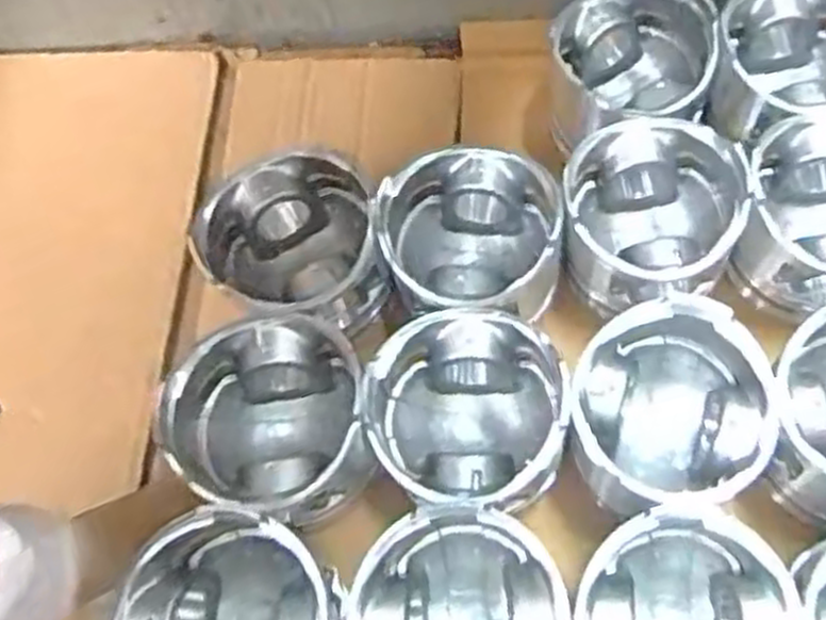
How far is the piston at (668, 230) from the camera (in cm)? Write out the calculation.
Opposite edges: (625, 120), (625, 311)
Real size ≈ 10.0 cm
Size in the image = 311 − 120 = 191 px
Focal length ≈ 850 px
Distance = focal length × real size / size in the image = 850 × 10.0 / 191 = 44.5 cm
